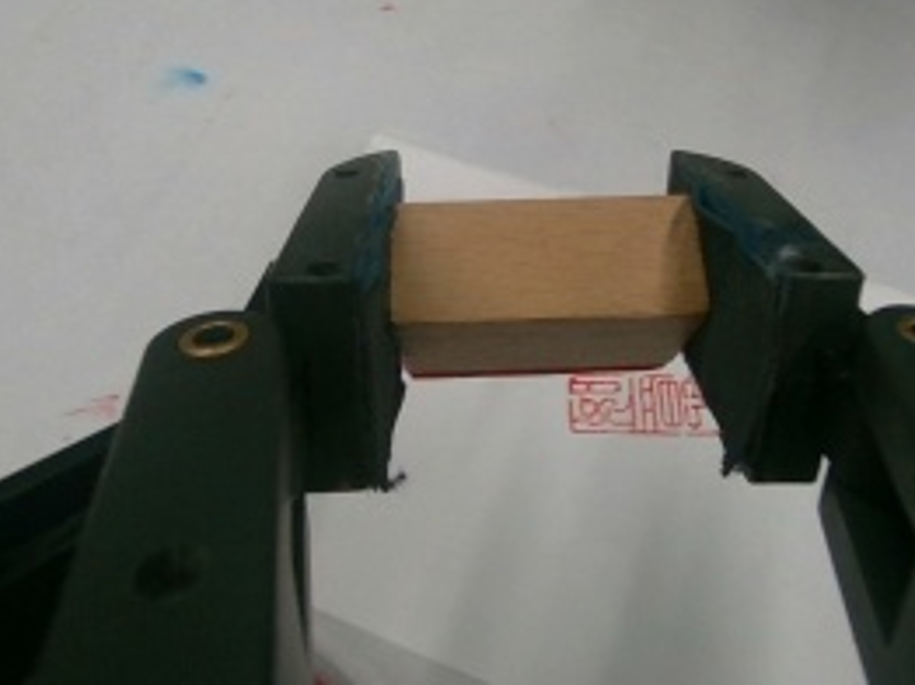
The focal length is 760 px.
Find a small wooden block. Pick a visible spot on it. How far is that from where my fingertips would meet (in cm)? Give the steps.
Where the fingertips would meet: at (529, 233), depth: about 10.8 cm
Small wooden block: at (543, 288), depth: about 8.4 cm
Ahead = object depth - fingertip depth = 8.4 - 10.8 = -2.4 cm
Right of the fingertips: about 0.0 cm
Down from the fingertips: about 0.7 cm
Distance = sqrt(ahead^2 + right^2 + down^2) = sqrt((-2.4)^2 + 0.0^2 + 0.7^2) = 2.5 cm
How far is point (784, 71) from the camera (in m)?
0.205
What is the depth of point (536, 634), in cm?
14.1
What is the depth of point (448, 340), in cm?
8.5
